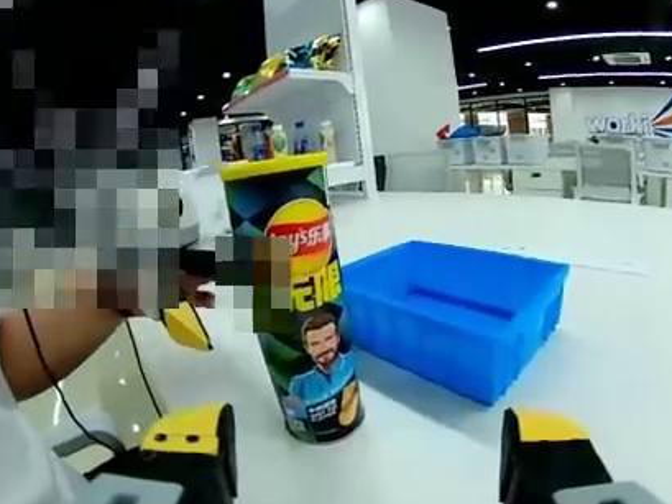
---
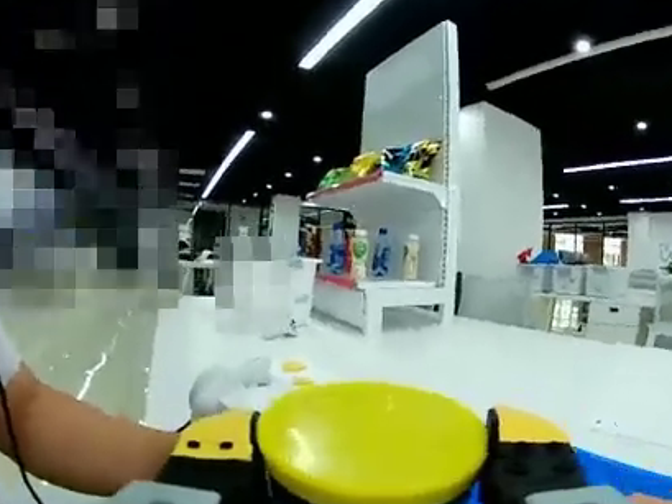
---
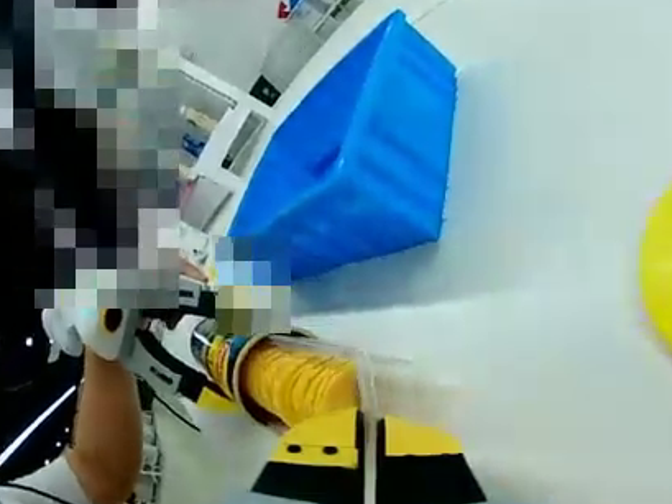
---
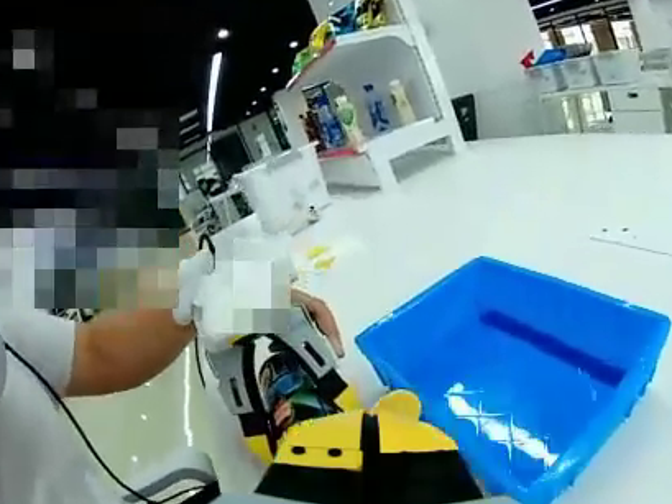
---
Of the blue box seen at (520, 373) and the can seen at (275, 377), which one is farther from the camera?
For the can seen at (275, 377) versus the blue box seen at (520, 373), the deeper object is the can.

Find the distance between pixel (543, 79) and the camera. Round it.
The camera is separated from pixel (543, 79) by 2.03 m.

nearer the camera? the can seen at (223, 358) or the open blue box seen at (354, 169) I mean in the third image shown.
Of the open blue box seen at (354, 169) and the can seen at (223, 358), the one nearer the lens is the open blue box.

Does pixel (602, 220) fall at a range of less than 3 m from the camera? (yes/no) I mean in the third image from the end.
no

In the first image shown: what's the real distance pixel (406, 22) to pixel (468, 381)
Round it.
The straight-line distance between pixel (406, 22) and pixel (468, 381) is 3.43 m.

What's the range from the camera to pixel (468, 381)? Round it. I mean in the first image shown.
Along the camera's viewing axis, pixel (468, 381) is 0.25 m out.

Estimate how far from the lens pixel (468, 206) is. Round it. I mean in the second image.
The picture puts pixel (468, 206) at a depth of 2.80 m.

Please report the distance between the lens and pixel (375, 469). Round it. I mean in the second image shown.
From the look of it, pixel (375, 469) is 0.07 m from the camera.

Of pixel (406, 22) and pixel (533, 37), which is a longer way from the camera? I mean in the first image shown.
Of pixel (406, 22) and pixel (533, 37), the one with the larger depth is pixel (533, 37).

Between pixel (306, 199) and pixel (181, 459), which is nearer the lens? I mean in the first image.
Looking at pixel (181, 459) and pixel (306, 199), the camera sits closer to pixel (181, 459).

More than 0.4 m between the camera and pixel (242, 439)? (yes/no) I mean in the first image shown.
no

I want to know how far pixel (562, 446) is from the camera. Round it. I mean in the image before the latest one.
Pixel (562, 446) sits 0.09 m from the camera.

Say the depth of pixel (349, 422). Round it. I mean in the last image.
Seen from the camera, pixel (349, 422) lies at a depth of 0.10 m.

